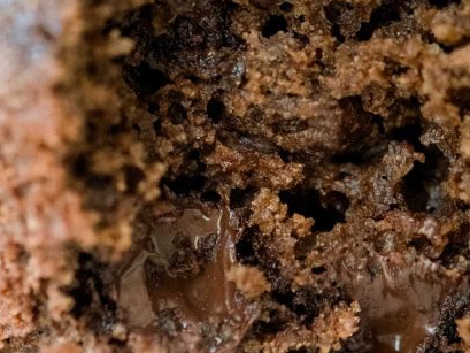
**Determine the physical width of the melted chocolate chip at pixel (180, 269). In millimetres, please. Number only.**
10

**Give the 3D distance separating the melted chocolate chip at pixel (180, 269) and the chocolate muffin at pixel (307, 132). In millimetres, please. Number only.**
16

